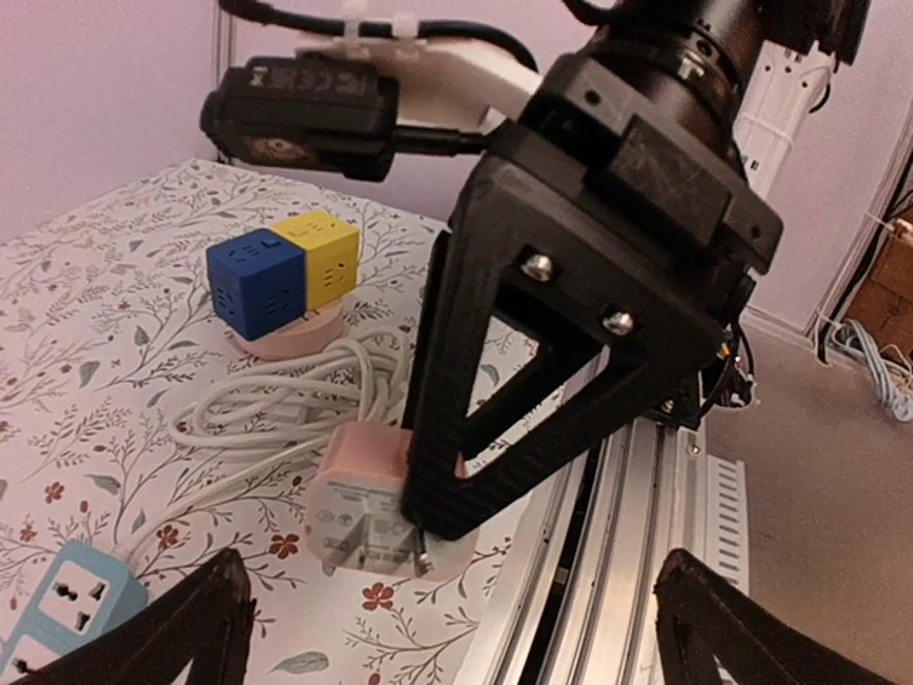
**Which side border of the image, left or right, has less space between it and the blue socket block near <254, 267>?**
Left

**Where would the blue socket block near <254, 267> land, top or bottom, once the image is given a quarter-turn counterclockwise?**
Bottom

